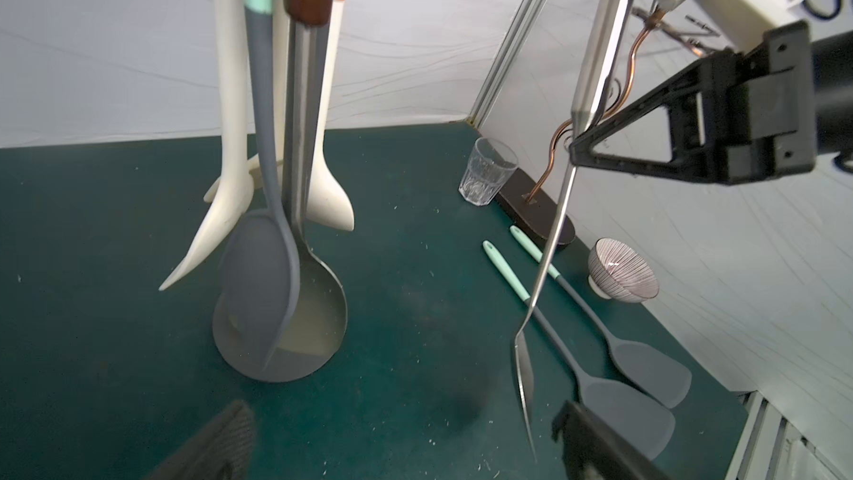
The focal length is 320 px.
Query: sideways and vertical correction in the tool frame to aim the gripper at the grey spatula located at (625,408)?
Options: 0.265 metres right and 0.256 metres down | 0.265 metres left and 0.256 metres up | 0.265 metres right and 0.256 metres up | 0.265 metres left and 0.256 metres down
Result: 0.265 metres right and 0.256 metres down
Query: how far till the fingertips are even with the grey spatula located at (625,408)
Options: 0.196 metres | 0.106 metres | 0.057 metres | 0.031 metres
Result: 0.196 metres
